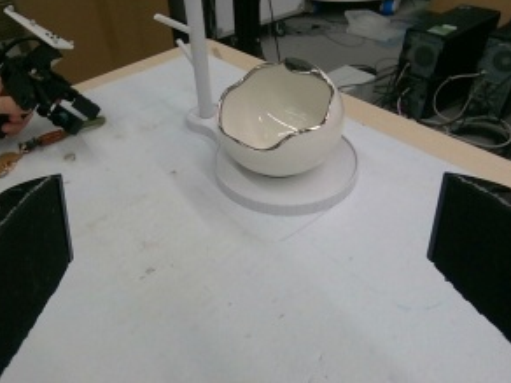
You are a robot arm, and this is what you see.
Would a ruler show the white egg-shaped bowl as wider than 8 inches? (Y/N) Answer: N
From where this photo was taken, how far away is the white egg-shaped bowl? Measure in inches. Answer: 17.3
